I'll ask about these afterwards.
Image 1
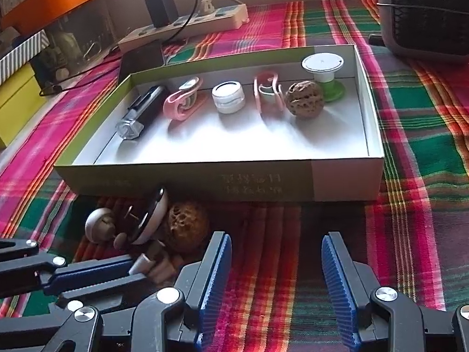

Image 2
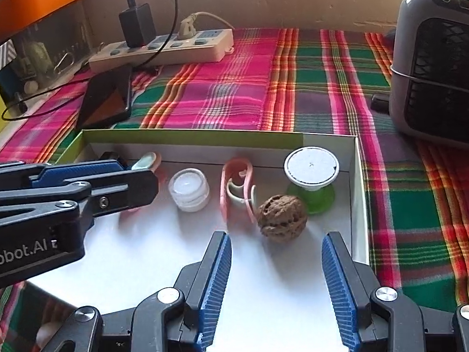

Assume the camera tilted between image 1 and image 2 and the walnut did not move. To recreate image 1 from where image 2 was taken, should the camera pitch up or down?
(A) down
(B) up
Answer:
(A)
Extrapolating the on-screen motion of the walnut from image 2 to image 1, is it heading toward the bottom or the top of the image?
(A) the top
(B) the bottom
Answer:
(A)
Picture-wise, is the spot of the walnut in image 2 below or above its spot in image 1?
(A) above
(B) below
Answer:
(B)
